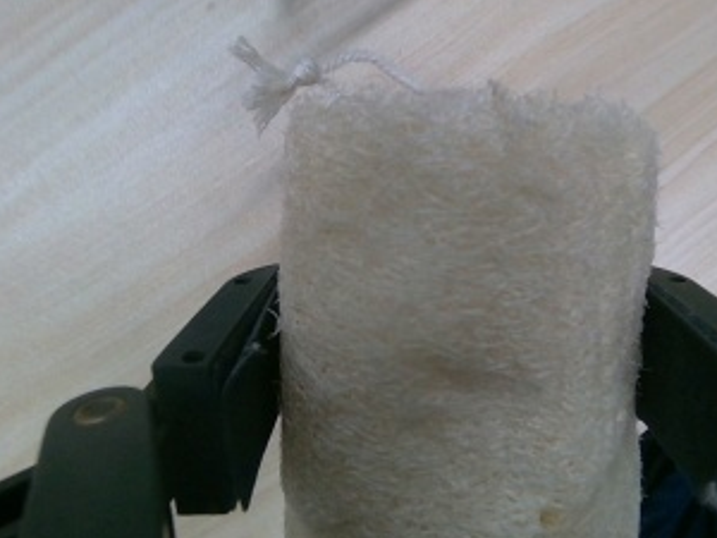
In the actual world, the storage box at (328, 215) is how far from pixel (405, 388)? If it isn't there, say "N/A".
N/A
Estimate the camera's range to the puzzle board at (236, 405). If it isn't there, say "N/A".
N/A
Does pixel (321, 82) appear deeper in the image than the loofah sponge at (467, 338)? If it isn't there, say "N/A".
yes
How far is pixel (335, 316) located from pixel (366, 424)?
0.016 metres
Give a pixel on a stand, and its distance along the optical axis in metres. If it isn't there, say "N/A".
N/A
